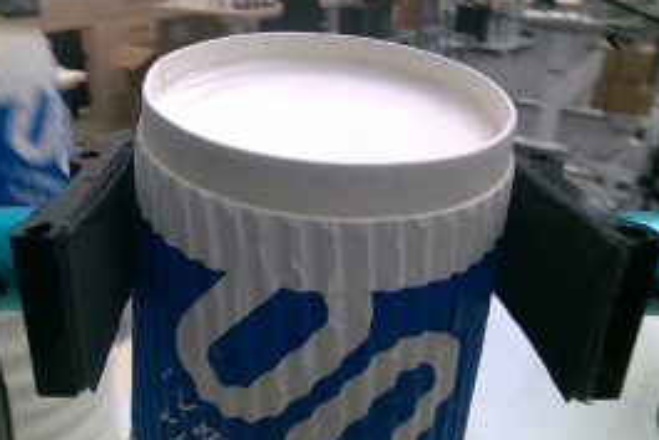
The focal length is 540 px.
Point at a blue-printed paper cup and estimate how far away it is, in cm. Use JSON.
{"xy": [336, 336], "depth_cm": 7.3}
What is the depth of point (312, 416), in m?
0.08
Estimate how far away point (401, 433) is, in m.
0.08
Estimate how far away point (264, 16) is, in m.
2.24
